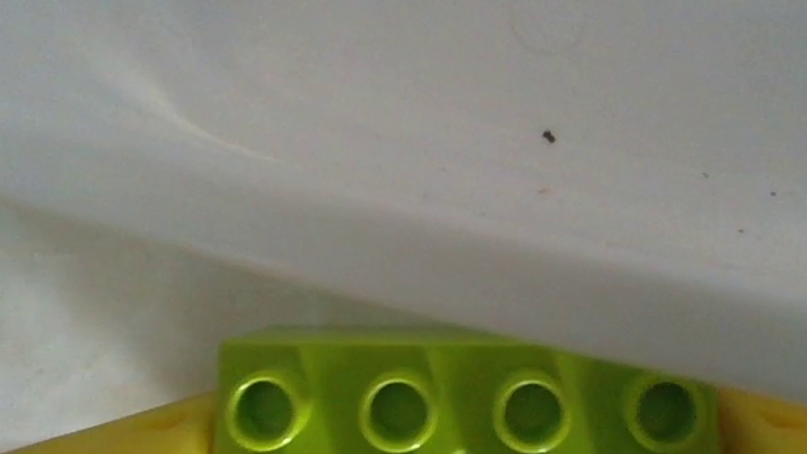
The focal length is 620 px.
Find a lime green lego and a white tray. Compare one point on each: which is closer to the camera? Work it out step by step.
Lime green lego: at (370, 445), depth ≈ 7.3 cm
White tray: at (284, 42), depth ≈ 9.9 cm
Compare the depths: 7.3 < 9.9
Answer: lime green lego
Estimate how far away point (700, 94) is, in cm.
9.8
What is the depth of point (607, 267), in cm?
9.7
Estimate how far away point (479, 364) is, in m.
0.076
